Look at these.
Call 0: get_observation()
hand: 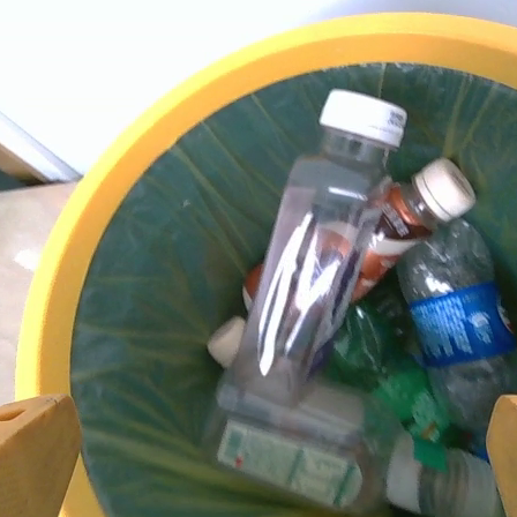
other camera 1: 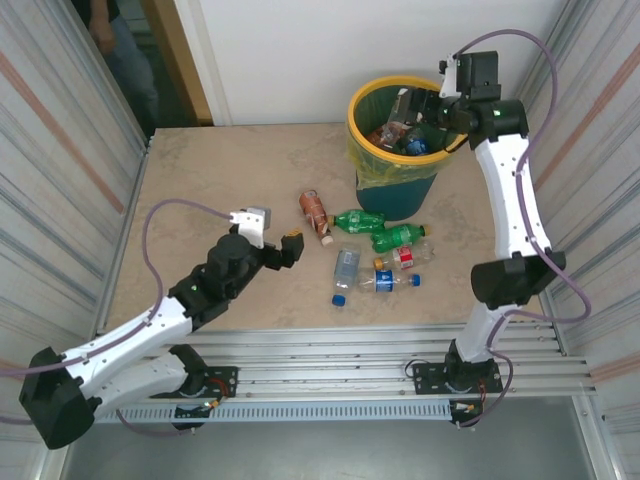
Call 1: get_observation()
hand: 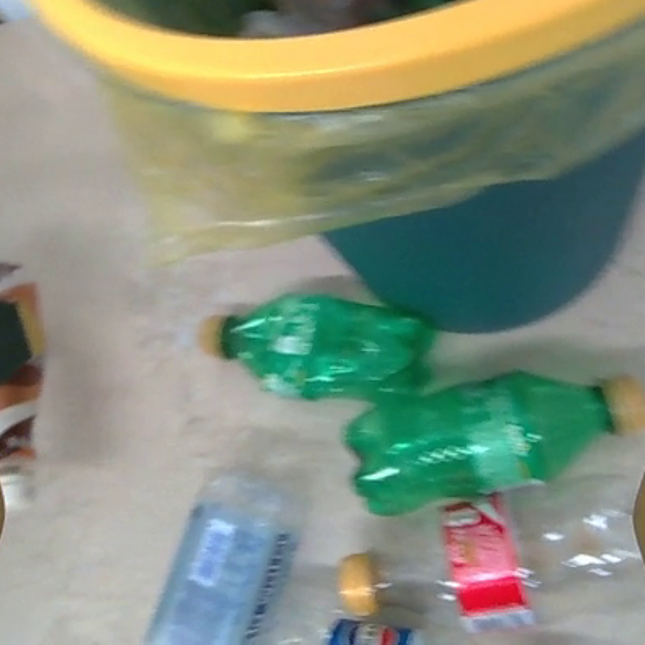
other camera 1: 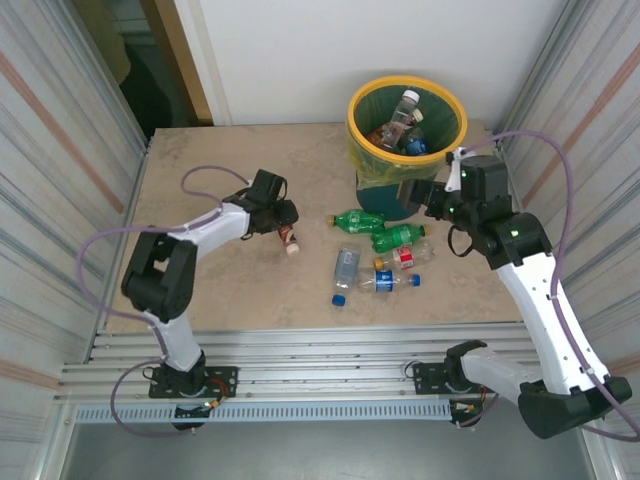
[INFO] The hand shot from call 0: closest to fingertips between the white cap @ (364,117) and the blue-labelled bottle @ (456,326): the white cap
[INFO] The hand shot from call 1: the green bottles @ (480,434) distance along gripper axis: 0.18 m
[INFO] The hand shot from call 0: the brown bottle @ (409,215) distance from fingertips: 0.18 m
